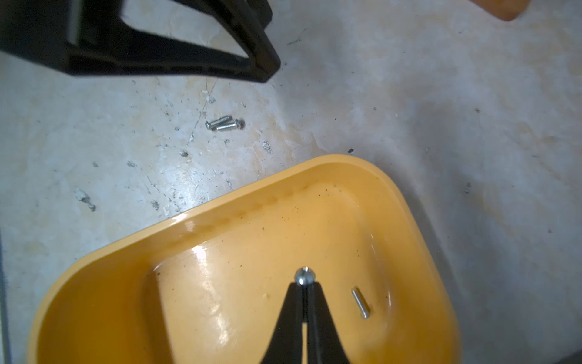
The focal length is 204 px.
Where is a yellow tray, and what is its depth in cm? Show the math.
Pixel: (315, 166)
Edges: (81, 259), (432, 259)
Apparent size = 432 − 81 = 351 px
True size ≈ 22.3 cm
Distance = focal length × true size / apparent size = 204 × 22.3 / 351 = 13.0 cm
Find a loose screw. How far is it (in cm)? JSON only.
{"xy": [360, 303], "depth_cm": 18.6}
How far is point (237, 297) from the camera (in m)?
0.19
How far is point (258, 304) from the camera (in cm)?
18.7
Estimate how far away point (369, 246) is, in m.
0.20
